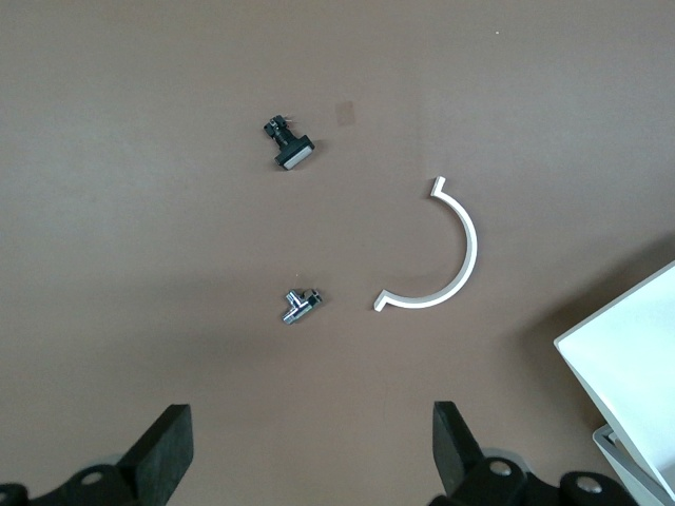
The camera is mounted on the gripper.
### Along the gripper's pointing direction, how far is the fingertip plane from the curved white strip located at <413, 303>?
Roughly 15.2in.

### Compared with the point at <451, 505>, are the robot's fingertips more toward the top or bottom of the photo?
Top.

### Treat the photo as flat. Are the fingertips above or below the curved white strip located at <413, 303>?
Below.

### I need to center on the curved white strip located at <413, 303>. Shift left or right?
Right.

